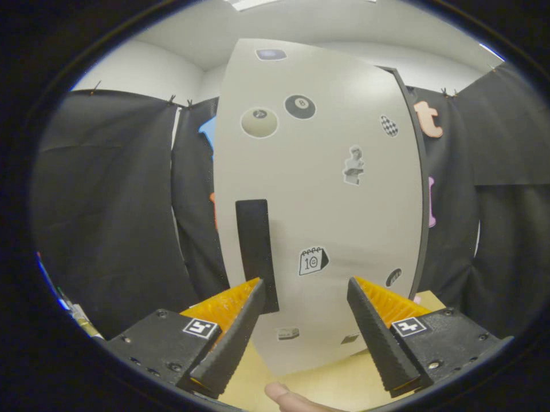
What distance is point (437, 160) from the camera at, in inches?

Approx. 24.3 inches

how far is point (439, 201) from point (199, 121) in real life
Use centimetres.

Approx. 141.7 centimetres

